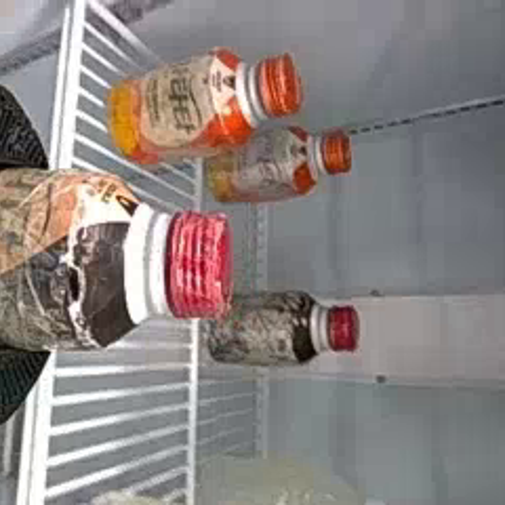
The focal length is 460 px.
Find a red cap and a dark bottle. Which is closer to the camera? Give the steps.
Red cap: pixel (209, 299), depth ≈ 13.0 cm
Dark bottle: pixel (276, 329), depth ≈ 37.2 cm
Depths: 13.0 < 37.2
Answer: red cap
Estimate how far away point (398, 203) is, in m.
0.506
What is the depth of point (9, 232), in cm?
13.0
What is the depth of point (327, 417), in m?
0.510
